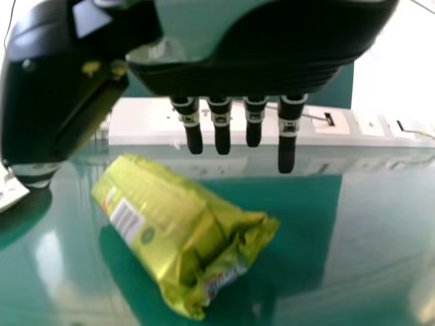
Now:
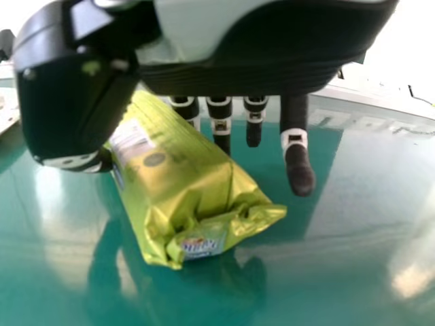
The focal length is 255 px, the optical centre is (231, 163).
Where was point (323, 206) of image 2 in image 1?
[334, 252]
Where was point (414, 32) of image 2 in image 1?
[394, 67]
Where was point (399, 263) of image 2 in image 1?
[419, 292]
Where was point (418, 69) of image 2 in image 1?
[404, 102]
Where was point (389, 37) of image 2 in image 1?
[371, 77]
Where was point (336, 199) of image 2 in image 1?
[346, 242]
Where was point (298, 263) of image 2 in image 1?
[319, 311]
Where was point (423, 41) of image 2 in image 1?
[404, 73]
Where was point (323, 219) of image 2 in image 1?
[337, 264]
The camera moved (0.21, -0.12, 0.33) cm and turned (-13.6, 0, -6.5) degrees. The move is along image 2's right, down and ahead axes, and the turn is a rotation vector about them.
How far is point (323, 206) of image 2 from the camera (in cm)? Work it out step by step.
In image 1: (334, 252)
Lens distortion: too large to triangulate
Depth by eye ≈ 16.2 cm
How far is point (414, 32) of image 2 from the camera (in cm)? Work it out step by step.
In image 1: (394, 67)
Lens distortion: too large to triangulate
Depth by eye ≈ 63.7 cm
